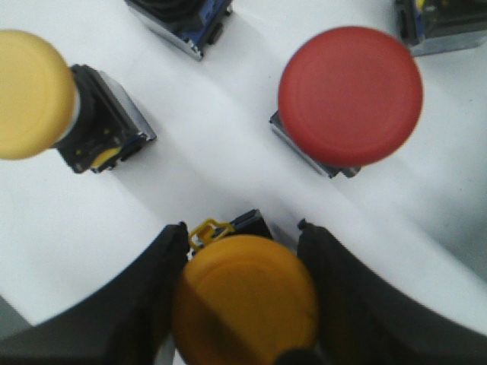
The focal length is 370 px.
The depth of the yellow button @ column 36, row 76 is 10.7 cm.
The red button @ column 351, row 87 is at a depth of 10.0 cm.
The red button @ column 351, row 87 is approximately 3.8 cm in width.
